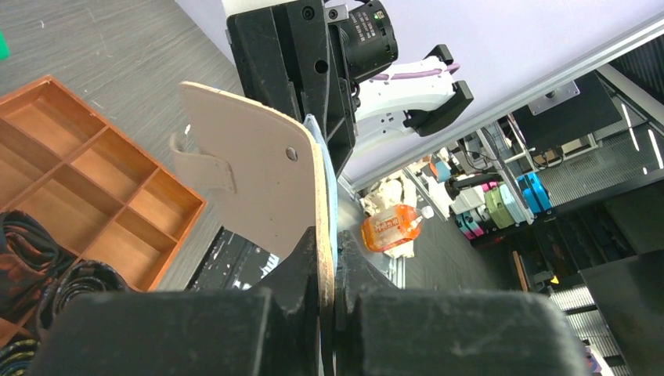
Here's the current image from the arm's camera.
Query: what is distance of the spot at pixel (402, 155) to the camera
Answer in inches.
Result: 37.8
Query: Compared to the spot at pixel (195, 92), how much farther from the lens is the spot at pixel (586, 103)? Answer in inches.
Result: 27.1
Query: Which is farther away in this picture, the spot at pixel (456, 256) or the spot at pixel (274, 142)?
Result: spot at pixel (456, 256)
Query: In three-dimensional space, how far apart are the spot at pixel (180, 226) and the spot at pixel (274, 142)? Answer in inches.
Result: 17.0
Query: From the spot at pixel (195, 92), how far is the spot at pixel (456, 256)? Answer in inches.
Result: 182.1
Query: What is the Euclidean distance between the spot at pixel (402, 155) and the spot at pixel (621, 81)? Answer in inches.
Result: 215.8
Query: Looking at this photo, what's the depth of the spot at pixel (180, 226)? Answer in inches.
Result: 20.4
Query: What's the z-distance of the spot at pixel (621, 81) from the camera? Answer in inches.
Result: 182.6
